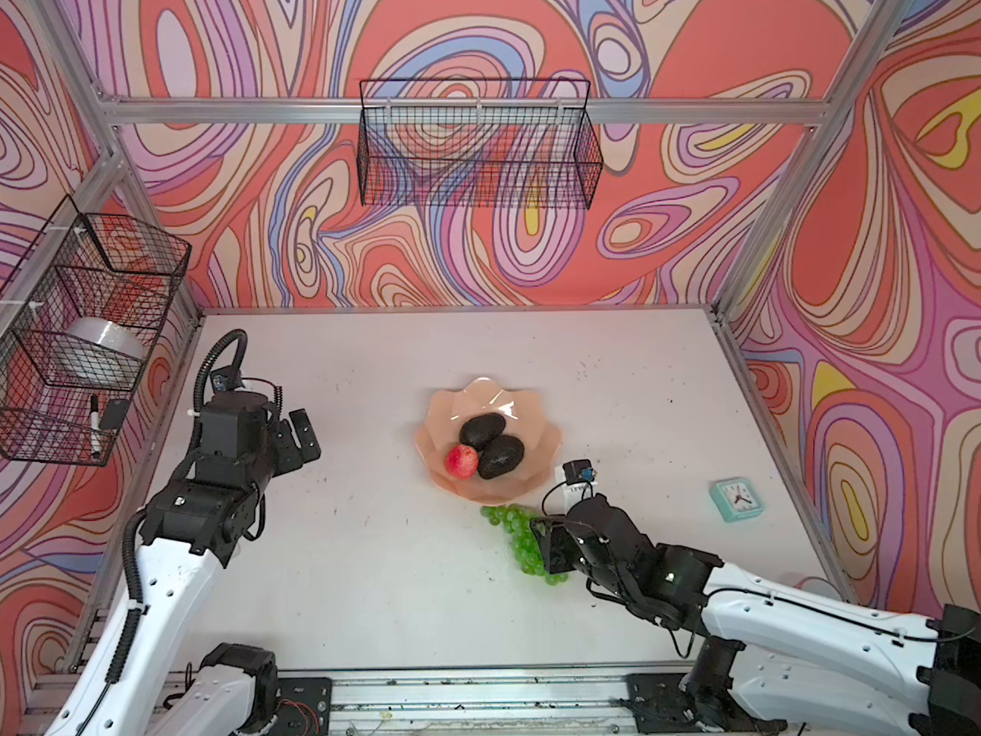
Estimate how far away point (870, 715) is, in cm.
50.7
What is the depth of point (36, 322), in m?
0.737
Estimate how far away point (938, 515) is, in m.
0.744
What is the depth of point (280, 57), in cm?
88.1
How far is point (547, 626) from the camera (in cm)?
82.5
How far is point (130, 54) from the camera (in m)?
0.862
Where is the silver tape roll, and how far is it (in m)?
(111, 332), 0.752 m
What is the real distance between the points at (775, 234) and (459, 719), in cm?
103.9
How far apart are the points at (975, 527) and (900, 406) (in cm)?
18.1
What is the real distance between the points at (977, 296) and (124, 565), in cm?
98.9
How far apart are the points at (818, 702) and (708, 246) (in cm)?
87.4
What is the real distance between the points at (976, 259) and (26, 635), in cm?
132.2
